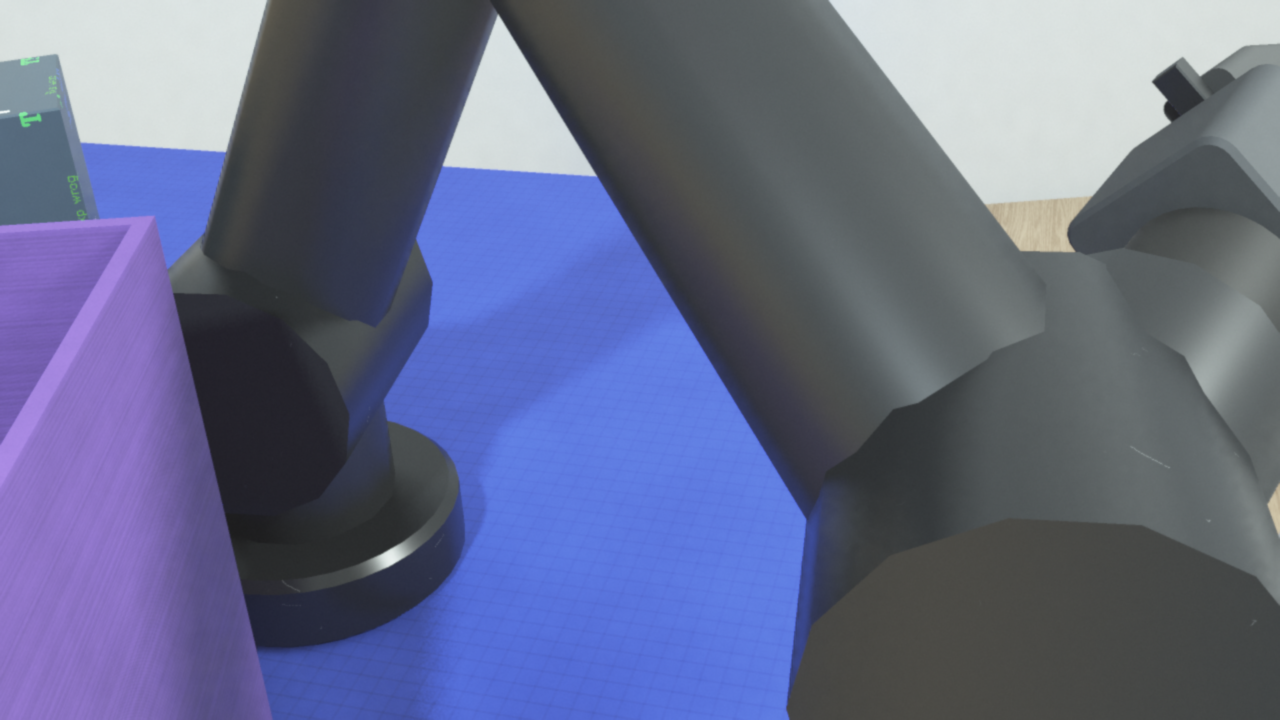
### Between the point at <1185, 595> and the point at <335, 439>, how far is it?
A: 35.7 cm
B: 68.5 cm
A: 35.7 cm

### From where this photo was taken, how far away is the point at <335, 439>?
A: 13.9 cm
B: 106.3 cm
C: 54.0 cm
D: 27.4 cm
C: 54.0 cm

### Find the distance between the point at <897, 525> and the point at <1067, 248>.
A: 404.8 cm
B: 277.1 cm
B: 277.1 cm

